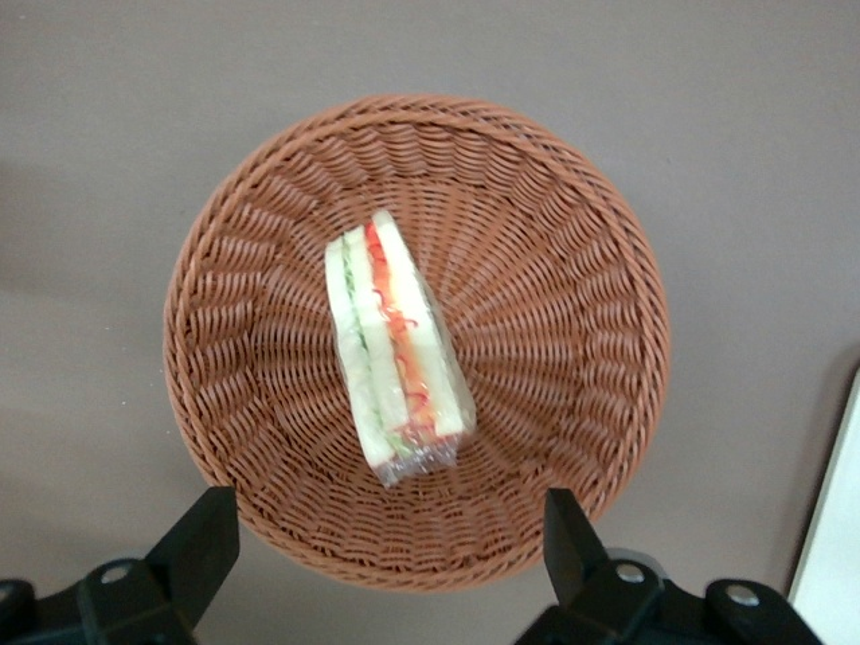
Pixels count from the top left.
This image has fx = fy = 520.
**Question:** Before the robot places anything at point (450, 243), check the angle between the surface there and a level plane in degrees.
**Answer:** 11

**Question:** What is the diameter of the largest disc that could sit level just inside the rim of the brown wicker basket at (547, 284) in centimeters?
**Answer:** 27

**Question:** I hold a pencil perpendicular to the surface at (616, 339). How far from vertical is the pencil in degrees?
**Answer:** 67

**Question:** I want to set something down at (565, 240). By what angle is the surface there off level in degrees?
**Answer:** 67

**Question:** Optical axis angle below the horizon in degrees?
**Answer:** 83

